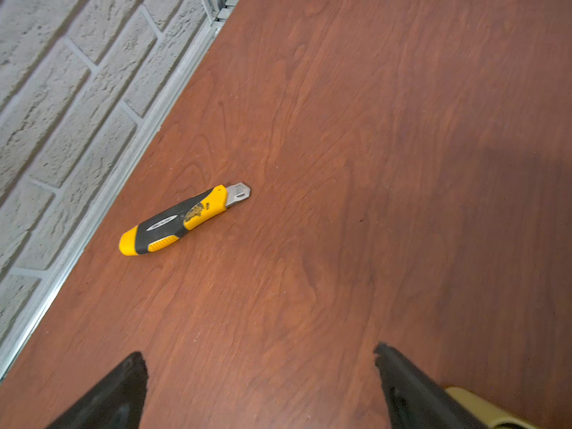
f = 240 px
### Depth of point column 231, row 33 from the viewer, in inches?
15.0 in.

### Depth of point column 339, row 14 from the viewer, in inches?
13.7 in.

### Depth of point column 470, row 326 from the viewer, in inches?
7.9 in.

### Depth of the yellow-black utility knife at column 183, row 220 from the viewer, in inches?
10.2 in.

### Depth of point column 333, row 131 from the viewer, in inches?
11.3 in.

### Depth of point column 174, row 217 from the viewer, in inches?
10.3 in.

